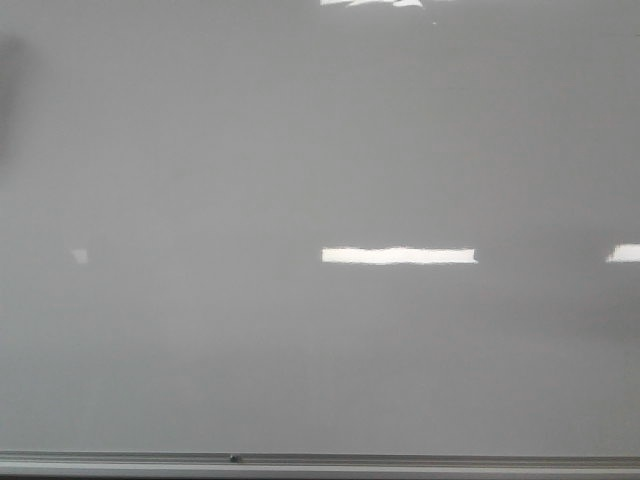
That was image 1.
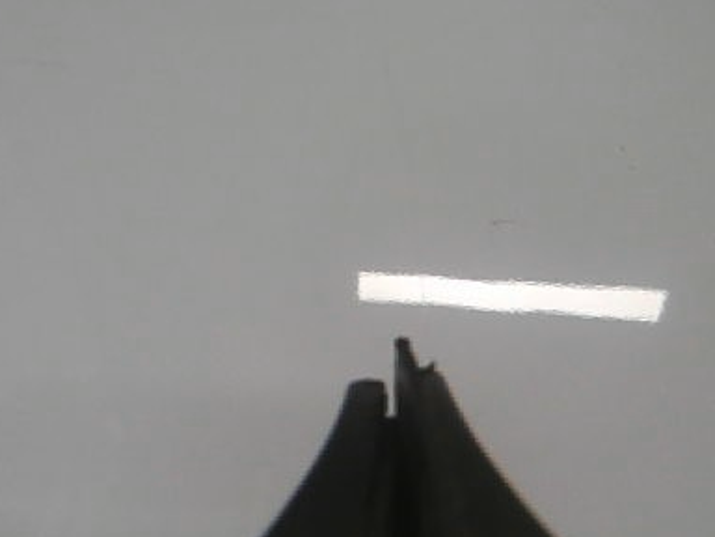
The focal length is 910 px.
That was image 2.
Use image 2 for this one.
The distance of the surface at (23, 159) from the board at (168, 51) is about 7.0 cm.
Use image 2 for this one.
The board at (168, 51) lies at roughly 35.8 cm from the camera.
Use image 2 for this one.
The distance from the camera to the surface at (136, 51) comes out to 35.9 cm.
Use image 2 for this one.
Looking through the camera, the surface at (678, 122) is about 33.6 cm away.
